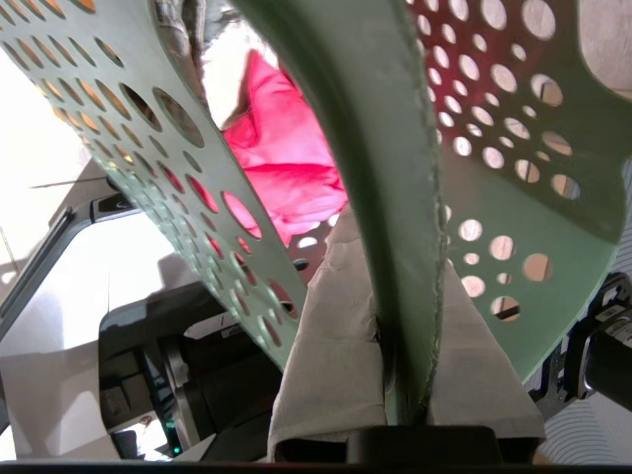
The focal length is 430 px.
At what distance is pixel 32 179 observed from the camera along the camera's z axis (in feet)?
1.981

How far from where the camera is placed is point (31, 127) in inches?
23.02

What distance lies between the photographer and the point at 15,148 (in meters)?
0.584

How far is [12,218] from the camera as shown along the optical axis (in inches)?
23.96

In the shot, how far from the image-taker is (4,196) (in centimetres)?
59.6
